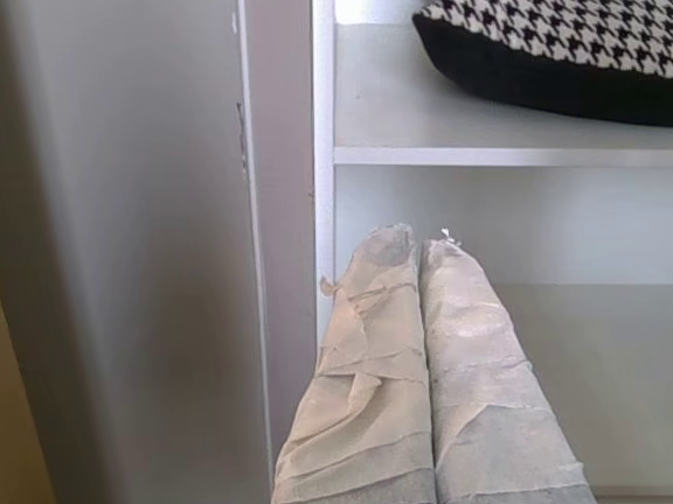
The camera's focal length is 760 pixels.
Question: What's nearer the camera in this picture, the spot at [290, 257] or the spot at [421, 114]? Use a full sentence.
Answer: In the depth comparison of the spot at [290, 257] and the spot at [421, 114], the closer one is the spot at [290, 257].

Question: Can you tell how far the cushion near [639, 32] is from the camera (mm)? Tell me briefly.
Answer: The cushion near [639, 32] sits 720 mm from the camera.

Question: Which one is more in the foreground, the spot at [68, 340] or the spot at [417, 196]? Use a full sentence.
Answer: Of the spot at [68, 340] and the spot at [417, 196], the shallower in depth is the spot at [68, 340].

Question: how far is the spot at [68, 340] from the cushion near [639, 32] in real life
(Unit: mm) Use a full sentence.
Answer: Taking depth into account, the cushion near [639, 32] and the spot at [68, 340] are 592 mm apart.

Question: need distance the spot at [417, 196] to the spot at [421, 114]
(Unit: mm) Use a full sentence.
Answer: The spot at [417, 196] and the spot at [421, 114] sit about 440 mm from each other.

